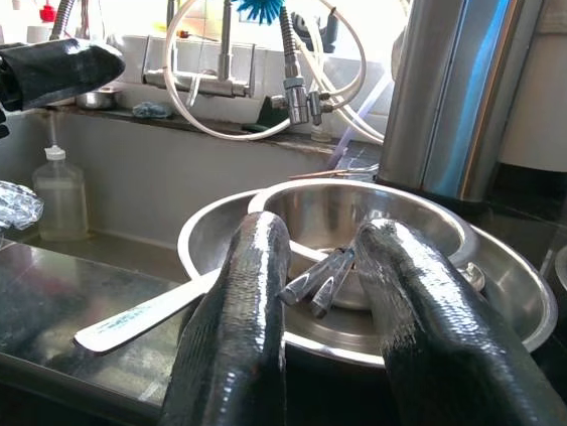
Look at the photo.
[request] The bowl at (361, 213): less than 20 cm from camera? Answer yes or no.
[reply] No.
[request] Estimate the true distance between the light-handled utensil at (143, 316) and the bowl at (361, 213). I need it in centimeters. Leave out the unit.
[reply] 15.8
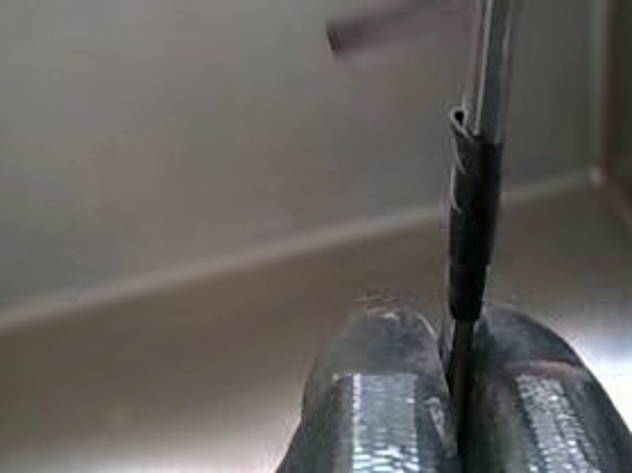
[request] The thin metal utensil at (479, 152): less than 14 cm from camera? Answer yes or no.
[reply] Yes.
[request] Estimate the true distance between the thin metal utensil at (479, 152) and the spot at (211, 191). I need it in centimeters. Leave out the unit.
[reply] 40.9
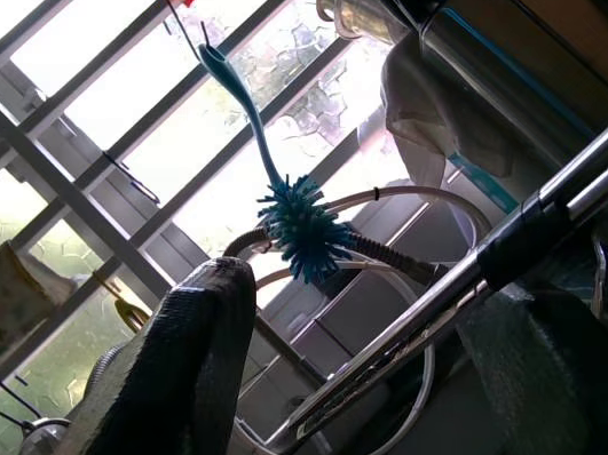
[request] The rod at (508, 249): less than 10 cm from camera? Answer yes or no.
[reply] Yes.
[request] Estimate the true distance between the spot at (597, 104) and the rod at (508, 249). I need it in centimeters. Leave out the unit.
[reply] 28.4
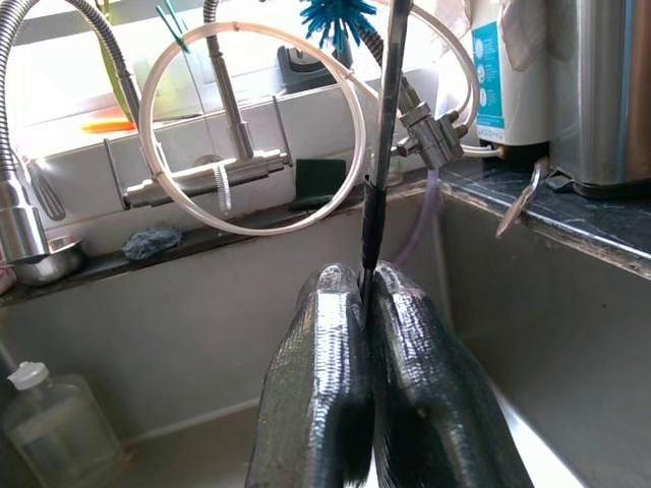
[request] The faucet at (229, 112): less than 80 cm from camera? Answer yes or no.
[reply] Yes.
[request] Estimate the true distance between the faucet at (229, 112) and the spot at (634, 386). I need it in centimeters. Leave out the unit.
[reply] 41.4
